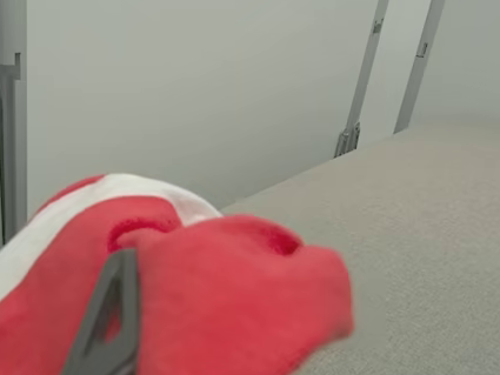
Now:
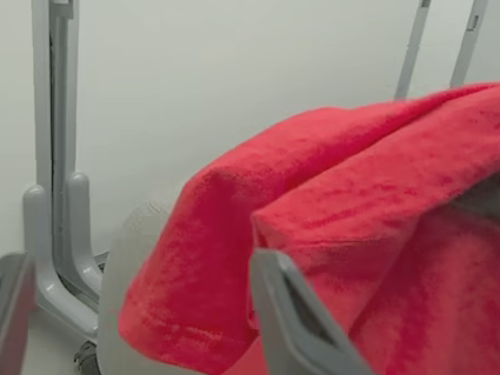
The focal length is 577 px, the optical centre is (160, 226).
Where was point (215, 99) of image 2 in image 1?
[169, 143]
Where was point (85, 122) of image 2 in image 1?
[36, 180]
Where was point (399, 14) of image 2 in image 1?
[350, 44]
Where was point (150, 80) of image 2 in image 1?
[101, 132]
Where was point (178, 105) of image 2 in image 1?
[131, 152]
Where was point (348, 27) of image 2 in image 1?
[300, 61]
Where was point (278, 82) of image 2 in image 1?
[231, 120]
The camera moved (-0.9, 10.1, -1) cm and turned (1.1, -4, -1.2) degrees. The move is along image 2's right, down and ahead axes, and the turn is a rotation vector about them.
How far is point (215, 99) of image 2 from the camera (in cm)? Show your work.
Same point in image 1: (169, 143)
Lens distortion: small
With the camera's turn undone = (169, 143) rotated by (-1.1, 4, 1.2) degrees = (211, 155)
Disparity in y = 155 - 99 = 56 px
Pixels from centre = 155 - 226 = -71 px
Depth = (focal length · move down - pixels from centre · move ahead) / disparity = (577 · 10.1 - (-71) · (-1)) / 56 = (5827.7 - 71) / 56 = 5756.7 / 56 = 102.8 cm
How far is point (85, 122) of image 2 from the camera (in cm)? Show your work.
Same point in image 1: (36, 180)
Lens distortion: small
With the camera's turn undone = (36, 180) rotated by (-1.1, 4, 1.2) degrees = (79, 190)
Disparity in y = 190 - 122 = 68 px
Pixels from centre = 190 - 226 = -36 px
Depth = (focal length · move down - pixels from centre · move ahead) / disparity = (577 · 10.1 - (-36) · (-1)) / 68 = (5827.7 - 36) / 68 = 5791.7 / 68 = 85.2 cm
